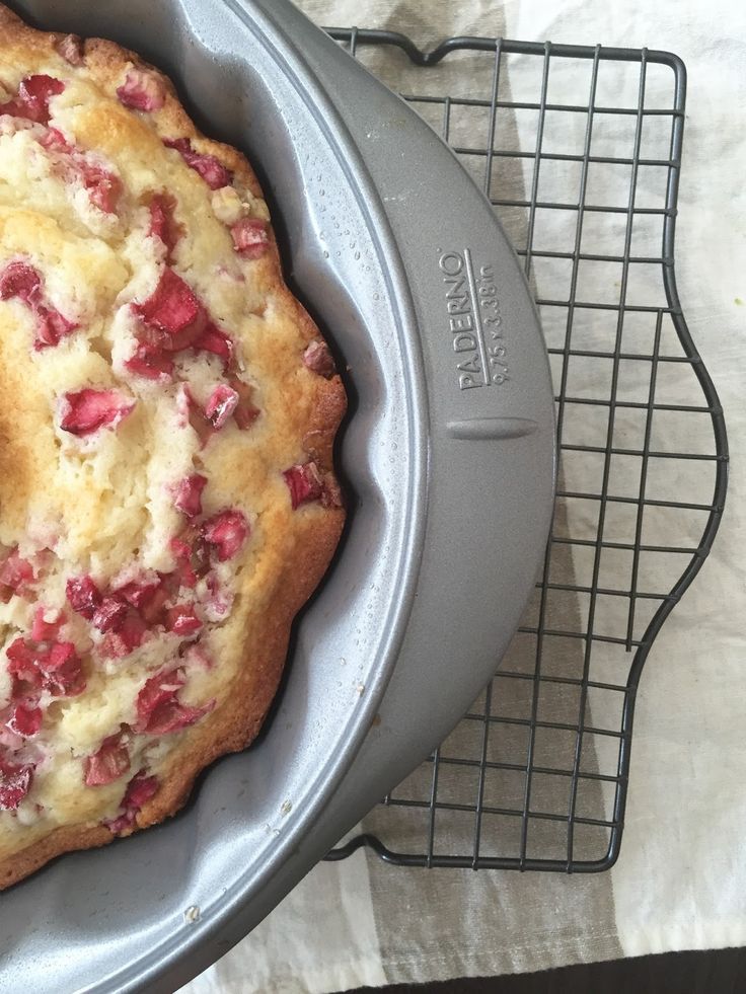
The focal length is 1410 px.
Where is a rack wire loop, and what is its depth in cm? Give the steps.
Pixel: (606, 448)
Edge pixels: (551, 867), (594, 47)
Size in the image = √((594 − 551)² + (867 − 47)²) = 821 px
Physical size ≈ 25.0 cm
Distance from the camera = focal length × physical size ÷ size in the image = 1410 × 25.0 ÷ 821 = 42.9 cm
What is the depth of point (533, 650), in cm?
42.8
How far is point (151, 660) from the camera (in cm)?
32.9
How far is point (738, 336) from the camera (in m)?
0.44
